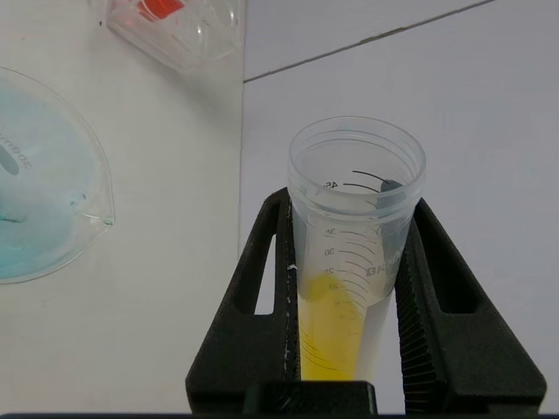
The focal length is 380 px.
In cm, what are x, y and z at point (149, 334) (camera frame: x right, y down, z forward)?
(-10.1, 9.9, 30.6)

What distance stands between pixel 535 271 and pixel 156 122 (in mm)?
330

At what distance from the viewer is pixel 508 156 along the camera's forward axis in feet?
0.960

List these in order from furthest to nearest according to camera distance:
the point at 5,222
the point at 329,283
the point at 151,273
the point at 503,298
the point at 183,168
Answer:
the point at 183,168 → the point at 151,273 → the point at 503,298 → the point at 5,222 → the point at 329,283

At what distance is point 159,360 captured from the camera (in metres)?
0.310

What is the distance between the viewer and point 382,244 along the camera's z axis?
9.5 cm

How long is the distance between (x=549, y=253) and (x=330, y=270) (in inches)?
9.75

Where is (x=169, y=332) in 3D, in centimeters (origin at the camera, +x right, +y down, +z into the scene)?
(-9.1, 10.3, 32.3)

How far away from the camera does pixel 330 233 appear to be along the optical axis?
0.095m

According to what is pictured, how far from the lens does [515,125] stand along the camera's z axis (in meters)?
0.295

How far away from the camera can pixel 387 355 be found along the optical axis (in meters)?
0.309

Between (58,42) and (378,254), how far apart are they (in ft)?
0.921

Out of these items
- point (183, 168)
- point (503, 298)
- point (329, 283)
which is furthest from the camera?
point (183, 168)

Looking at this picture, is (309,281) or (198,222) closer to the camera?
(309,281)

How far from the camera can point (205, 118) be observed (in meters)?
0.399

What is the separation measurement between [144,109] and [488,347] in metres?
0.323

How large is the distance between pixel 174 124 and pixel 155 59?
58 millimetres

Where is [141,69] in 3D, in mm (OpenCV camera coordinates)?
(-117, -119, 333)

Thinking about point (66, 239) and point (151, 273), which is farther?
point (151, 273)

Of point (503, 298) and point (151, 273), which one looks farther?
point (151, 273)

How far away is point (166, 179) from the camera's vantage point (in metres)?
0.343

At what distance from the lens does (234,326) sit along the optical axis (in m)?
0.079
